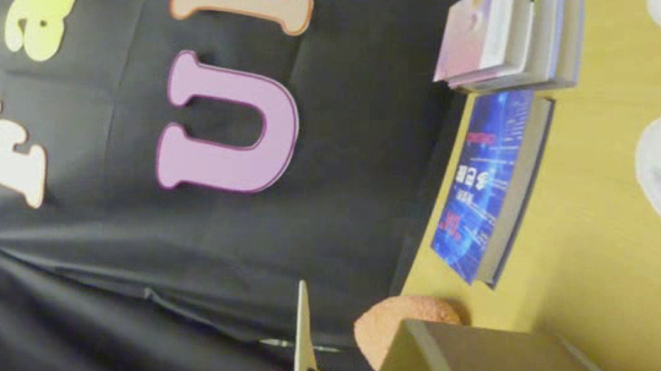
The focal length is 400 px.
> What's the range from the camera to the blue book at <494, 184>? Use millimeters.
Somewhere near 478 millimeters.
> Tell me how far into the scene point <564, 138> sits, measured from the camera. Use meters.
Close to 0.411 meters.
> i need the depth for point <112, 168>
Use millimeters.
That's 848 millimeters.
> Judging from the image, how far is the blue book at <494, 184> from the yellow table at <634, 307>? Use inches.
approx 10.5 inches
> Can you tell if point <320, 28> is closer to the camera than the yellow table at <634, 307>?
no
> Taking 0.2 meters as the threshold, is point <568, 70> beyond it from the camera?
yes
